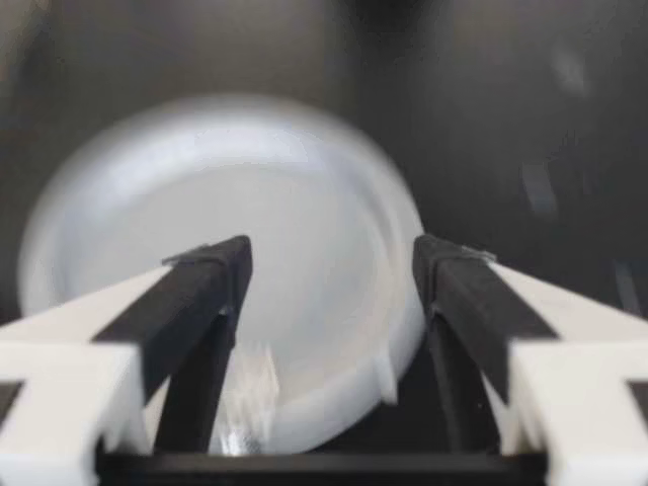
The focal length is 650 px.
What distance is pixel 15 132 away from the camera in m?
0.48

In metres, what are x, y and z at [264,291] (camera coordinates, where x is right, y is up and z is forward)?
(-0.033, -0.023, 0.378)

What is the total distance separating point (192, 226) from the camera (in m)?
0.41

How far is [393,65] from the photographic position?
1.685 feet

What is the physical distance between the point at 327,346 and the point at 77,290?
15.5 cm

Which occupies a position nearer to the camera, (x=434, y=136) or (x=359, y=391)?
(x=359, y=391)

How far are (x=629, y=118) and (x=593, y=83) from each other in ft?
0.14

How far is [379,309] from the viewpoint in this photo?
35.3 cm

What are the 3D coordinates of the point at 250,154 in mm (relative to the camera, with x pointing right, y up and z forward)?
(-48, 67, 439)

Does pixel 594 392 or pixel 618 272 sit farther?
pixel 618 272

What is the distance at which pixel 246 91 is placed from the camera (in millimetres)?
498

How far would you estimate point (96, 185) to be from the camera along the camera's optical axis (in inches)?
17.20

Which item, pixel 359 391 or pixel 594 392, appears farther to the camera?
pixel 359 391

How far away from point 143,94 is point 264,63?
0.10 metres

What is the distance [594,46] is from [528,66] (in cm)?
6.4

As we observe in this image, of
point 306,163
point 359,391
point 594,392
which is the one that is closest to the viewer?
point 594,392

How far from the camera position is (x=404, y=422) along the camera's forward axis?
35.5cm

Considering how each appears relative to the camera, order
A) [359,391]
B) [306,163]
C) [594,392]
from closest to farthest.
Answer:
[594,392]
[359,391]
[306,163]

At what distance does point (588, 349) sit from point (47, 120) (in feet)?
1.62

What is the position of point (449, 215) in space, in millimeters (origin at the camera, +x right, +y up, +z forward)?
(86, 25, 434)

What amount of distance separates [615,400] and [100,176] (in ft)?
1.39

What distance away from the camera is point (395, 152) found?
1.523ft

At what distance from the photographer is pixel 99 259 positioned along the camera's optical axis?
40.2 cm
